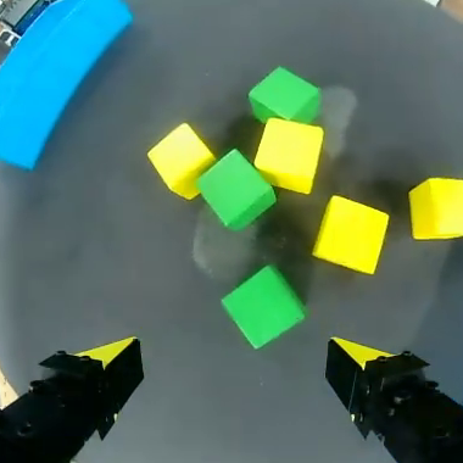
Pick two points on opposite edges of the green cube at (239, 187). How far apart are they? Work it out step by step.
Real size ≈ 2.9 cm
Edges: (212, 210), (258, 172)
Apparent size = sqrt((258 - 212)^2 + (210 - 172)^2) = 60 px
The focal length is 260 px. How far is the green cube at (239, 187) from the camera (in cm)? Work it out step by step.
Depth = focal length * real size / apparent size = 260 * 2.9 / 60 = 12.6 cm
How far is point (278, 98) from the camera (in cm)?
12.0
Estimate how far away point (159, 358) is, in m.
0.16
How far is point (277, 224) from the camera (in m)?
0.15
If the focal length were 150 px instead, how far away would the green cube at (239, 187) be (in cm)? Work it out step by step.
Depth = focal length * real size / apparent size = 150 * 2.9 / 60 = 7.2 cm
